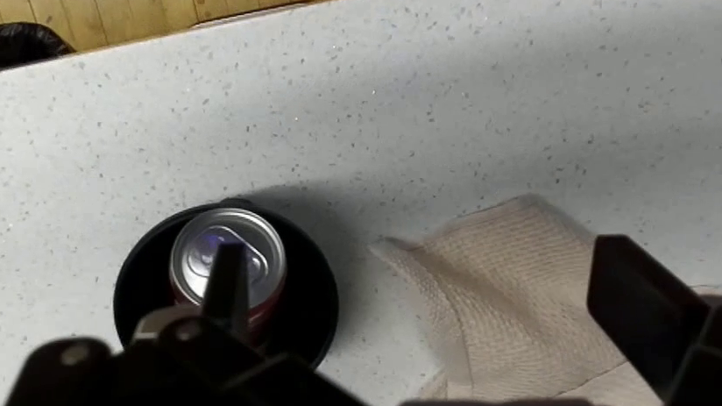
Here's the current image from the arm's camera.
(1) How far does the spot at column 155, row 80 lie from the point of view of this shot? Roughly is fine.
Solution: About 36 centimeters.
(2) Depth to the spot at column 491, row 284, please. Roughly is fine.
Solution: About 42 centimeters.
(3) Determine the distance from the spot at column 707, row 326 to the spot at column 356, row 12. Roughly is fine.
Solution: About 28 centimeters.
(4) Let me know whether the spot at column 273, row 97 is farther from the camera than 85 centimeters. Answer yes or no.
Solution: No.
